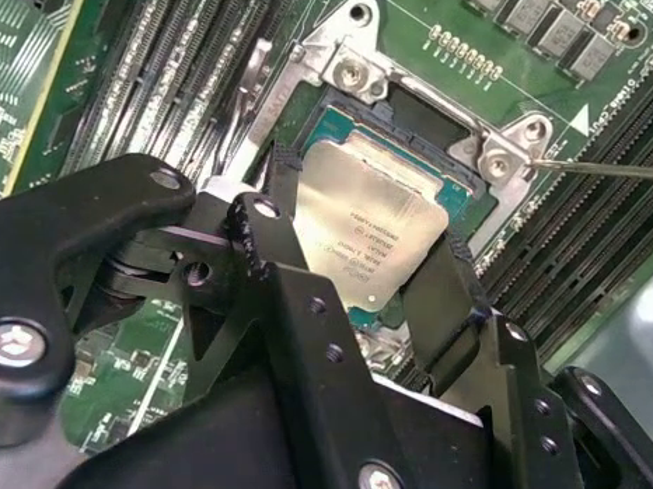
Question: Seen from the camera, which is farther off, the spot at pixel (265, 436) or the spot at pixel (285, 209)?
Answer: the spot at pixel (285, 209)

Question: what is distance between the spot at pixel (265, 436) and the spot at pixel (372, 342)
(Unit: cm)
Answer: 10.9 cm

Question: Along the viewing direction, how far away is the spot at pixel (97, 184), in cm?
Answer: 9.6 cm

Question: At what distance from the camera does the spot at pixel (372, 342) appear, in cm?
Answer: 17.8 cm

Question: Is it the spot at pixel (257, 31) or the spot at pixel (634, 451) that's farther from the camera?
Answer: the spot at pixel (257, 31)

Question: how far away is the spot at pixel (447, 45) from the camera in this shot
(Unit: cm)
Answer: 14.0 cm

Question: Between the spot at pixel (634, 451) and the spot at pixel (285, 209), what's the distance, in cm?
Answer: 8.2 cm

